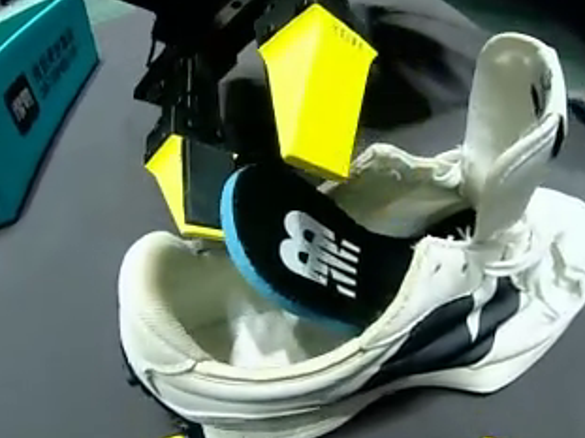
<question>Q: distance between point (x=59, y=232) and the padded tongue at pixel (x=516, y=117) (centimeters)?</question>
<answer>Around 33.8cm.</answer>
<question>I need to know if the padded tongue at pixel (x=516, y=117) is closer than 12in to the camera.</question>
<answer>yes</answer>
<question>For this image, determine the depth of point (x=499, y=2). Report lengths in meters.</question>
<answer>About 3.095m.</answer>
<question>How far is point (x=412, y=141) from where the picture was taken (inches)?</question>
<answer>The depth is 13.6in.</answer>
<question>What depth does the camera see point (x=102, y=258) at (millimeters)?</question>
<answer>Around 281mm.</answer>
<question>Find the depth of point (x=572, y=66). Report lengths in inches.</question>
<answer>It's about 89.0in away.</answer>
